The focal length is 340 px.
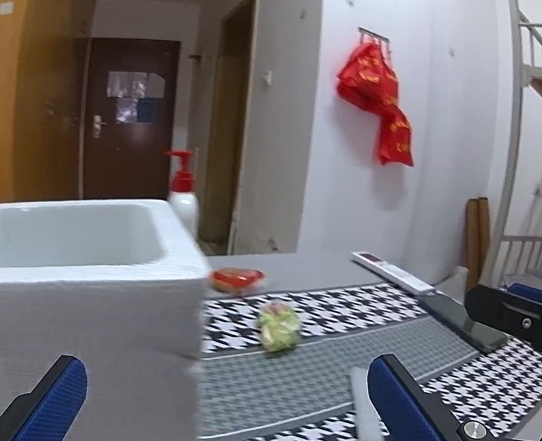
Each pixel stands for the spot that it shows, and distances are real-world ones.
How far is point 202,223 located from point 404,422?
3030mm

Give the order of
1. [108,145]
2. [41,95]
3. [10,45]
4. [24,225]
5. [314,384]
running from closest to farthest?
[24,225] → [314,384] → [10,45] → [41,95] → [108,145]

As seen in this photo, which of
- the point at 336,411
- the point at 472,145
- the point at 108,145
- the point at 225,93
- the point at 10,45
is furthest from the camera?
the point at 108,145

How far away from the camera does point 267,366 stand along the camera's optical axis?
33.3 cm

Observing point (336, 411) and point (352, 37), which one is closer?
point (336, 411)

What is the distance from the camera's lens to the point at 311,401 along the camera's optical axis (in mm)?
287

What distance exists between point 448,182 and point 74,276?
2221 mm

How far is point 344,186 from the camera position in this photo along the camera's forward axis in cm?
161.5

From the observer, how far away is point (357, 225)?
5.596 feet

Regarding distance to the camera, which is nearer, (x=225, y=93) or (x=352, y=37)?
(x=352, y=37)

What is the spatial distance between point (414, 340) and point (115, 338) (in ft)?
1.317

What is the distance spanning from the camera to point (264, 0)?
1.889 metres

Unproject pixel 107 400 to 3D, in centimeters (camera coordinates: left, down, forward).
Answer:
(8.2, 9.1, 14.1)

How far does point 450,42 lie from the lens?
171.9 centimetres

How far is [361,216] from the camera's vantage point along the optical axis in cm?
170.0

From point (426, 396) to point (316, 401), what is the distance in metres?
0.236

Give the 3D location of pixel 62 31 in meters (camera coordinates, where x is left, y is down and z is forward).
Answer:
(1.292, -1.300, 1.680)

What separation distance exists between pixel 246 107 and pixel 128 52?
2.115 m

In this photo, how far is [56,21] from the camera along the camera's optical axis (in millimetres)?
1454

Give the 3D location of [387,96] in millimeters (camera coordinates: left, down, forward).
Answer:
(-552, -580, 1455)

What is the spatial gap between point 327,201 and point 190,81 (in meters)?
2.812

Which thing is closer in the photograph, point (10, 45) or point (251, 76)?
point (10, 45)

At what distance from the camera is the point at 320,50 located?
1.392 metres
